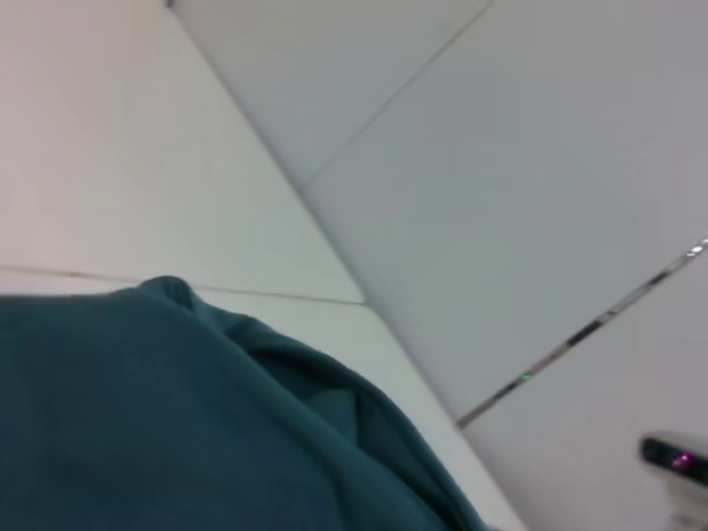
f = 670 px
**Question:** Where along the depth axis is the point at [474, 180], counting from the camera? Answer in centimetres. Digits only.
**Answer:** 84.6

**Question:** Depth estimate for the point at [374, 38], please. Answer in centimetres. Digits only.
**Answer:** 92.1

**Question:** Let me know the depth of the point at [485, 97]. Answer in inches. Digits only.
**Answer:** 33.3

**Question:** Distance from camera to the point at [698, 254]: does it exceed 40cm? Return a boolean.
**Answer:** True

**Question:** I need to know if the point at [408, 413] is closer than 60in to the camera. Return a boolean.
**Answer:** True

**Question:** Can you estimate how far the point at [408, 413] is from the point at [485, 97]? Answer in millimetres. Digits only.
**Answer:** 403

